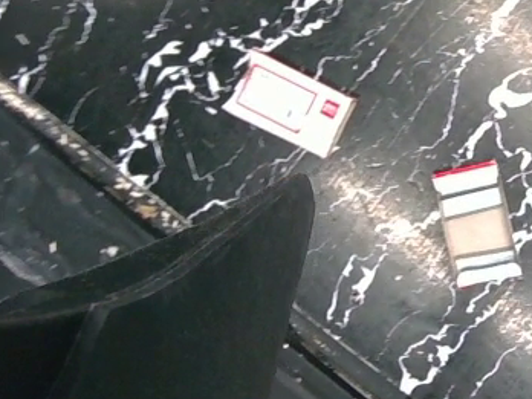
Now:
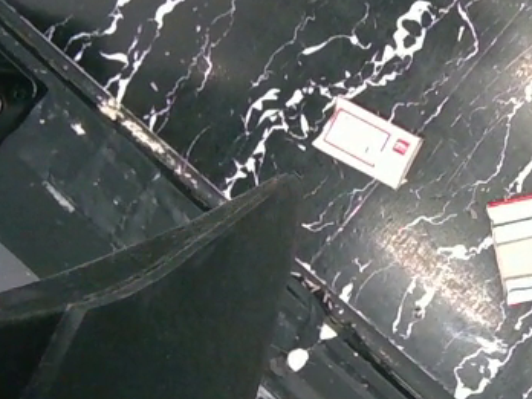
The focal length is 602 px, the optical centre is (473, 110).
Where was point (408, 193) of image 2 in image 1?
[341, 162]
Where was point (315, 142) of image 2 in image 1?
[227, 105]
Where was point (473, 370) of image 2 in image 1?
[420, 359]
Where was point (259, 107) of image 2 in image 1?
[156, 64]
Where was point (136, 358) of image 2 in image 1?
on the gripper
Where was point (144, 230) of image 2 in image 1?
[22, 213]
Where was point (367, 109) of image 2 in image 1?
[289, 64]
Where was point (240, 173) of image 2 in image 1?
[138, 143]
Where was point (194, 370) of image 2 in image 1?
on the gripper
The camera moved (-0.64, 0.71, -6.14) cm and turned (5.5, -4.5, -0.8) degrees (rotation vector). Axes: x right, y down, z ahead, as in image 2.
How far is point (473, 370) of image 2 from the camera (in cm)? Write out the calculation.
Match in image 1: (420, 359)
Lens distortion: small
Corrected for the turn = (420, 359) rotated by (-5.5, 4.5, 0.8) degrees = (462, 428)
Shift in y = 428 - 370 = 58 px
Pixels from centre = 428 - 110 = 318 px
Depth = (focal length * move down - pixels from centre * move ahead) / shift = (602 * 0.71 - 318 * (-6.14)) / 58 = (427.42 - (-1952.52)) / 58 = 2379.94 / 58 = 41.0 cm
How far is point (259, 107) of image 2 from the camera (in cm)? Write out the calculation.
Match in image 1: (156, 64)
Lens distortion: small
Corrected for the turn = (156, 64) rotated by (-5.5, 4.5, 0.8) degrees = (215, 119)
Shift in x = 215 - 259 = -44 px
Pixels from centre = 215 - 473 = -258 px
Depth = (focal length * move right - pixels from centre * move ahead) / shift = (602 * (-0.64) - (-258) * (-6.14)) / (-44) = (-385.28 - 1584.12) / (-44) = -1969.4 / (-44) = 44.8 cm
